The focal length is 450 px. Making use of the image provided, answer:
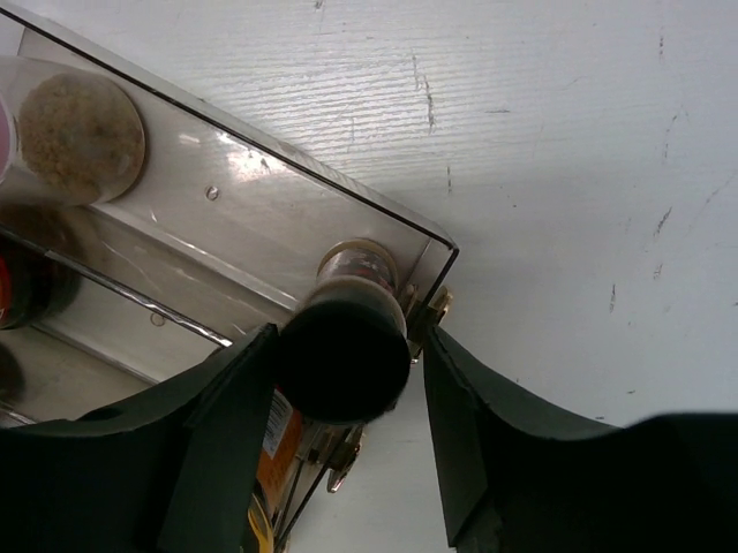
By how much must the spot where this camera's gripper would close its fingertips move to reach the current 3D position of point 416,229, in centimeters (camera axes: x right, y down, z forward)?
(3.0, -4.4, 7.9)

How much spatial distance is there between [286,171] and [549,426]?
0.616 ft

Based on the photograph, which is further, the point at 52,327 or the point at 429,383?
the point at 52,327

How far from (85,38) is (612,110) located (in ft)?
0.82

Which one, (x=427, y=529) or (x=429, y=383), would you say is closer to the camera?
(x=429, y=383)

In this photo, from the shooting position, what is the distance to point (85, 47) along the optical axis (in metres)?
0.21

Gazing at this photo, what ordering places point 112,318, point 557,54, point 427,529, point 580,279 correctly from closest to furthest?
point 557,54, point 580,279, point 112,318, point 427,529

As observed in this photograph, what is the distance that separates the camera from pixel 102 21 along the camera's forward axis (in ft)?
0.69

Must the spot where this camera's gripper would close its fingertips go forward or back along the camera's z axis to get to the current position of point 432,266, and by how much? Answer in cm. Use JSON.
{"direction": "forward", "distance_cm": 8.3}

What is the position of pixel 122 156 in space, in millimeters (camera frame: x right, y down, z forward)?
(-114, -59, 207)

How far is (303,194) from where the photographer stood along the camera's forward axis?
227 mm

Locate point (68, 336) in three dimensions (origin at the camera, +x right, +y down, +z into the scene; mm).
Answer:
(-172, 31, 255)

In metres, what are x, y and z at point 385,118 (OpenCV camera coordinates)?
(0.008, -0.079, 0.215)

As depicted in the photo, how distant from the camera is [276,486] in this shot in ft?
0.50

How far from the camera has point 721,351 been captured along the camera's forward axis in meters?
0.23

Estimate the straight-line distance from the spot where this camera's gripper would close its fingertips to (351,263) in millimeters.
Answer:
51

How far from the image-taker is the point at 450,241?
228 mm

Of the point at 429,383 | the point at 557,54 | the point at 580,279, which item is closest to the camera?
the point at 429,383

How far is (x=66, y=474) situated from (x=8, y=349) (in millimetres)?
275

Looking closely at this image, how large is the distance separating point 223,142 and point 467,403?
0.19 meters

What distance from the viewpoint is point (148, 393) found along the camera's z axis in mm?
87

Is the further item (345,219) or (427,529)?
(427,529)

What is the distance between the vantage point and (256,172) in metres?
0.23

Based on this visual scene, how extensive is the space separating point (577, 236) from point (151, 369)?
24.2 cm

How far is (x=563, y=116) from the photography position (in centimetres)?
21.0

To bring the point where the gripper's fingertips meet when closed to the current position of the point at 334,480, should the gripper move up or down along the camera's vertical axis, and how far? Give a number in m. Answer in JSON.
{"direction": "down", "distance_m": 0.079}
